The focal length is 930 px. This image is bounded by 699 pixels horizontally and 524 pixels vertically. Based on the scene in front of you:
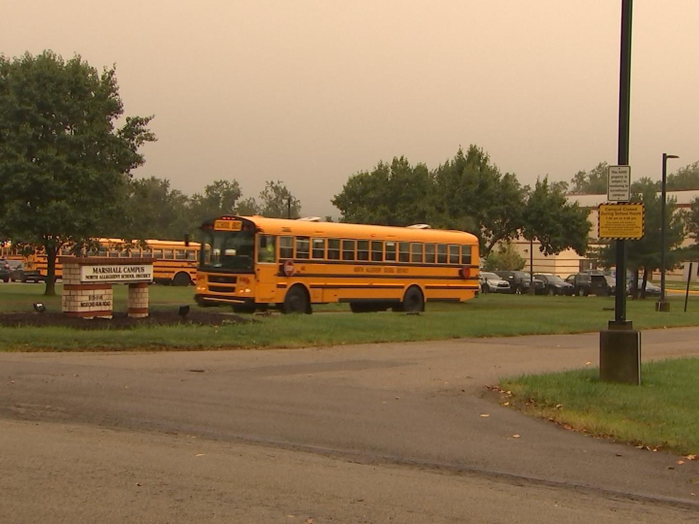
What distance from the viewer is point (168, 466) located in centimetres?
766

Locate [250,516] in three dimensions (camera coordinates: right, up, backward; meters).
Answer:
(-0.66, -1.71, -6.27)

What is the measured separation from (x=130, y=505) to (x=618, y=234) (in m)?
8.45

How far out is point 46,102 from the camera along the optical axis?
36341 mm

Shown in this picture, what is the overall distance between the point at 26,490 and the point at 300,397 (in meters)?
5.02

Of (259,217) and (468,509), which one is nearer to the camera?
(468,509)

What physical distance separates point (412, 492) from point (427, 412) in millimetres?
3765

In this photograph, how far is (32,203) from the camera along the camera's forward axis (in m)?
36.6

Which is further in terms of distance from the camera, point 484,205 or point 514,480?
point 484,205

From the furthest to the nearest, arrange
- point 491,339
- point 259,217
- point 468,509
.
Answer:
point 259,217 → point 491,339 → point 468,509

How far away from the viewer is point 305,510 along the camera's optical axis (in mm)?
6461

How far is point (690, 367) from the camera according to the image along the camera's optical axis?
15.2 meters

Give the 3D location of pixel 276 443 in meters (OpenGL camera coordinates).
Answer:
(-0.69, -1.73, -8.87)

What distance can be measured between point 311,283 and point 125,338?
10594 mm

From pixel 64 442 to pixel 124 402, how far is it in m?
2.11

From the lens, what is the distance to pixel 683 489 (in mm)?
7519

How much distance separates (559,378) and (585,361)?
380cm

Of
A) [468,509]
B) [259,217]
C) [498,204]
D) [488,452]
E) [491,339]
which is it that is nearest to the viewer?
[468,509]

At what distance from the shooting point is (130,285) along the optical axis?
67.9ft

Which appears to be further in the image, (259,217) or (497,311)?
(497,311)

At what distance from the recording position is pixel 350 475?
24.9 feet

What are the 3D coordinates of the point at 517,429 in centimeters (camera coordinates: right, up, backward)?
(181, -181, -998)

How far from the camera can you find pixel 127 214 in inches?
1522
